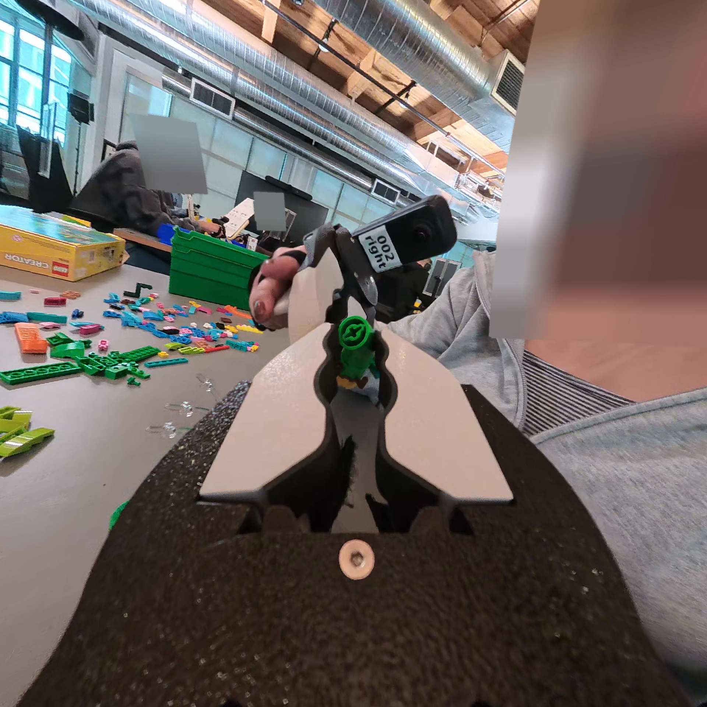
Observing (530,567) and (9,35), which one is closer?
(530,567)

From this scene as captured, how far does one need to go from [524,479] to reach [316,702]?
0.177 feet

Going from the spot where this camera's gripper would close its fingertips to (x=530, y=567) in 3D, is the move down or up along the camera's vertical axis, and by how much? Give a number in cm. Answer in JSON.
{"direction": "down", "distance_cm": 4.7}

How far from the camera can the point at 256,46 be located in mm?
3576

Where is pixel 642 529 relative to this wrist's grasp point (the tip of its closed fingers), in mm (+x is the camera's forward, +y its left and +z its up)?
(38, -177, -118)

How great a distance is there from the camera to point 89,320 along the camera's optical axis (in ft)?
1.25

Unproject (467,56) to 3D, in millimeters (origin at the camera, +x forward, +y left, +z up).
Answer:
(2389, -921, 2389)

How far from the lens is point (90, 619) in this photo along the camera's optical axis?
0.04 m

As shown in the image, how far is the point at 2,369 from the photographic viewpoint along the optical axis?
0.25 meters

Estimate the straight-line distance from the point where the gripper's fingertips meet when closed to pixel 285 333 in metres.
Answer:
0.52

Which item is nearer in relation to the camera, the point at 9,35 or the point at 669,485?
the point at 669,485

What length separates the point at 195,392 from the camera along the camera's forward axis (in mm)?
311

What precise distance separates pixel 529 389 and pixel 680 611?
154mm

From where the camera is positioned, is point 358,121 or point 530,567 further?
point 358,121

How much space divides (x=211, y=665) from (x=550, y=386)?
0.29 meters

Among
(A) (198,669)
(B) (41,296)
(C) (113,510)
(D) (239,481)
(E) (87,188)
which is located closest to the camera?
(A) (198,669)

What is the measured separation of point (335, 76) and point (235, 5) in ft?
4.53

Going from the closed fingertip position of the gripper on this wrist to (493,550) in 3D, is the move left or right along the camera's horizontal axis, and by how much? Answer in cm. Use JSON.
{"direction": "right", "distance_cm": 2.4}

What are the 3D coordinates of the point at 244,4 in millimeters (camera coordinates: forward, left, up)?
(3601, 1326, 4236)

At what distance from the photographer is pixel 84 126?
180.67 inches

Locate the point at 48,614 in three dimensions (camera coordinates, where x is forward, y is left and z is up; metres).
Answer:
(0.122, 0.126, -0.107)

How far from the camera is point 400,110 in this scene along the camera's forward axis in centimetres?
447.6

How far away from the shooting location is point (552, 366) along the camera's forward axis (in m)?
0.27

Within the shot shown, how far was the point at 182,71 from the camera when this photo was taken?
474.6cm

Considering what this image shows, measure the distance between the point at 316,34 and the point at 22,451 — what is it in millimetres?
5279

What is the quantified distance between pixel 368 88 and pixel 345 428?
556.0 centimetres

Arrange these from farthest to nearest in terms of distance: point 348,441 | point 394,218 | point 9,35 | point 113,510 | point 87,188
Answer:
point 9,35 → point 87,188 → point 348,441 → point 394,218 → point 113,510
